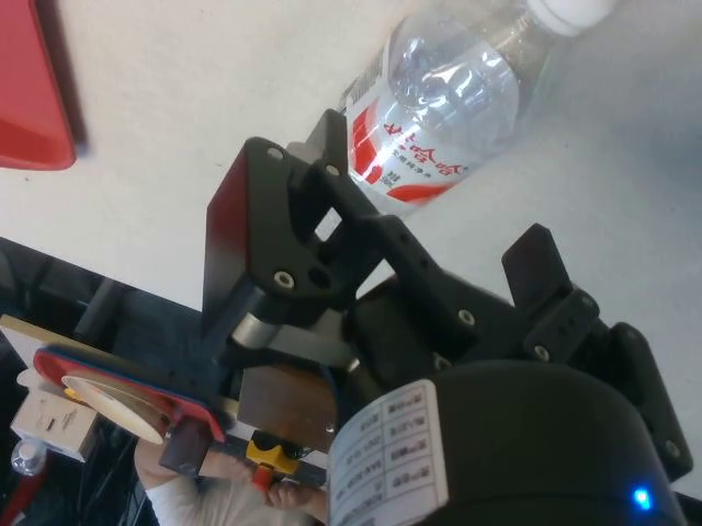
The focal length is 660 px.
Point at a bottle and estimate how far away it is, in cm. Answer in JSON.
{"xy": [450, 104], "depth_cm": 24.6}
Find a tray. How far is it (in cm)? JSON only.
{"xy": [34, 93], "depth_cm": 43.2}
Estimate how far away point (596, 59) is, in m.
0.280
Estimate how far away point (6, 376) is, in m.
2.501
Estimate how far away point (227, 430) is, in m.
1.383
